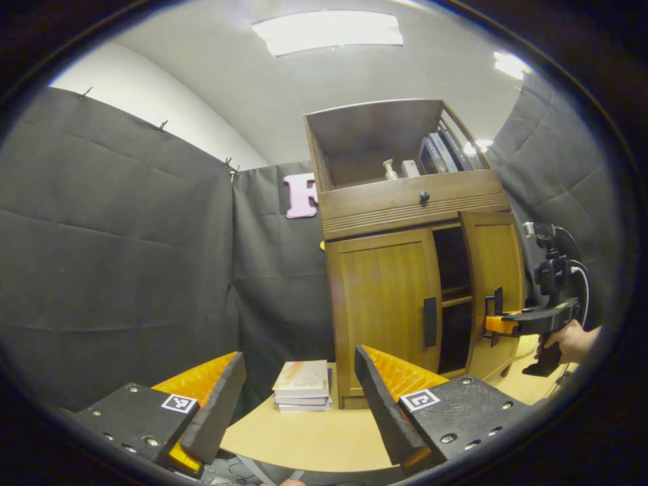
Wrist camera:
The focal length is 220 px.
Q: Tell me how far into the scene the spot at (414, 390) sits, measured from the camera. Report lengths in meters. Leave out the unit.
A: 0.074
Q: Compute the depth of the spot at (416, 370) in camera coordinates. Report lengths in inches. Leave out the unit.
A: 3.6
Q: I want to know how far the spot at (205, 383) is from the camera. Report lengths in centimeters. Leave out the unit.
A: 7.6
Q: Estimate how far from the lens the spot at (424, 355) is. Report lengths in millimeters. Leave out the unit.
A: 340
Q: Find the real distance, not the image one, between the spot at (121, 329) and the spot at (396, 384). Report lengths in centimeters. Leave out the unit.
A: 63.3
